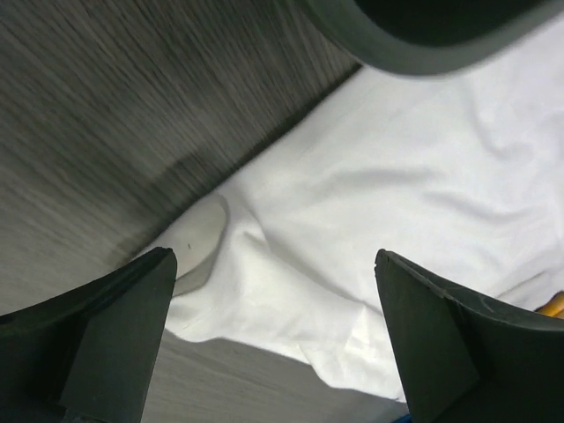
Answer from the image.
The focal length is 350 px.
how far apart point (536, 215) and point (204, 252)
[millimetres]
I get 345 millimetres.
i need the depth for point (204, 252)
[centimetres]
I'd estimate 17.9 centimetres.
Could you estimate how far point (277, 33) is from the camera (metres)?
Maybe 0.135 metres.
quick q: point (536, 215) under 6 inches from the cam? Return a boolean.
False
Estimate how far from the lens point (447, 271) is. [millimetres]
339 millimetres from the camera.
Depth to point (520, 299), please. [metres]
It's 0.523 metres away.
